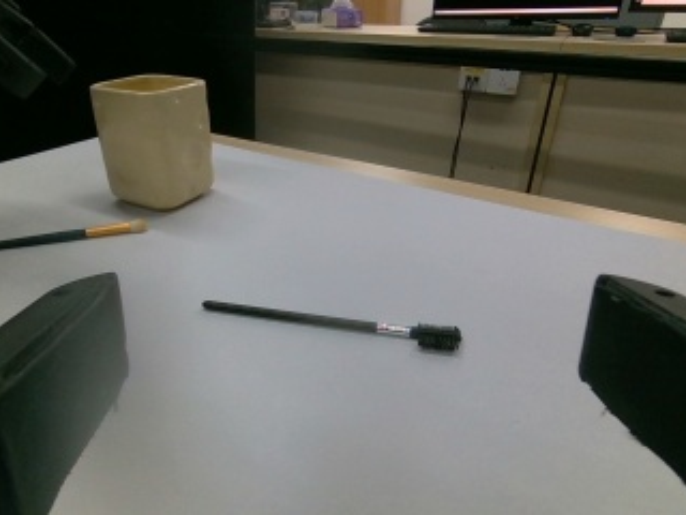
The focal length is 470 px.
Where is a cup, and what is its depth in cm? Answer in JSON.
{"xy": [151, 112], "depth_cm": 39.0}
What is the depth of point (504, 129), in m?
1.437
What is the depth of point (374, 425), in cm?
22.3
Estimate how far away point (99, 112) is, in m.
0.412
